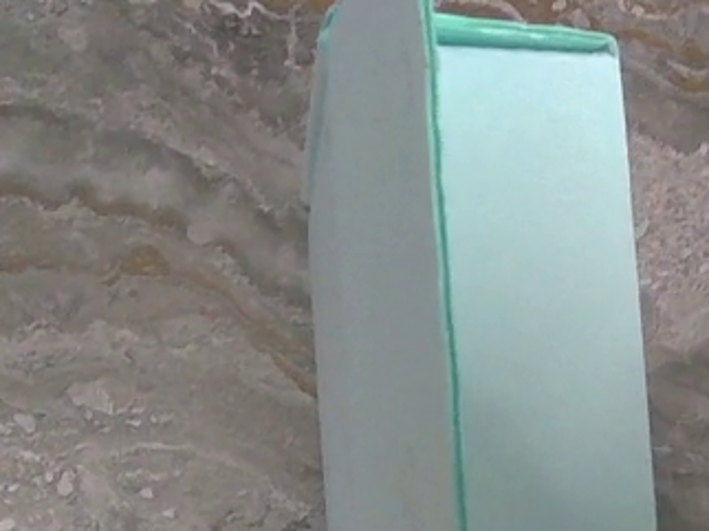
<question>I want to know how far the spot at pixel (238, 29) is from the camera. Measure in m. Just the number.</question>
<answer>0.229</answer>
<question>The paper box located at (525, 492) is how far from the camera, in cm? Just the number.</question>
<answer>10.9</answer>
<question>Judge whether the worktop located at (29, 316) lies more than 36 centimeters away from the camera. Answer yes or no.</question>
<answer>No.</answer>
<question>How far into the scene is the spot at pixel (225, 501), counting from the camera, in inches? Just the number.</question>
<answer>8.3</answer>
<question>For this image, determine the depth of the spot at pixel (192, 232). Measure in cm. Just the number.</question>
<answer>22.0</answer>
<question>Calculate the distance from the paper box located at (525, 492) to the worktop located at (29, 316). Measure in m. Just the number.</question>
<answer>0.145</answer>
